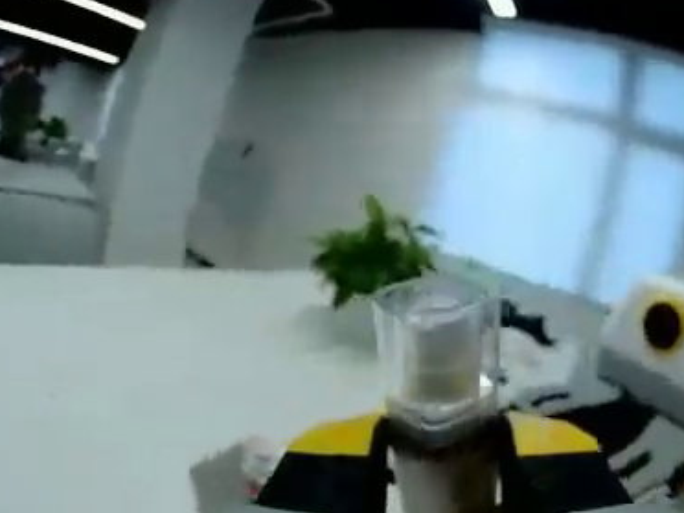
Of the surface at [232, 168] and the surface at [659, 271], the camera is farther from the surface at [232, 168].
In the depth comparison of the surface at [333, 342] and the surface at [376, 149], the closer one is the surface at [333, 342].
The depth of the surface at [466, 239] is 7.5 ft.
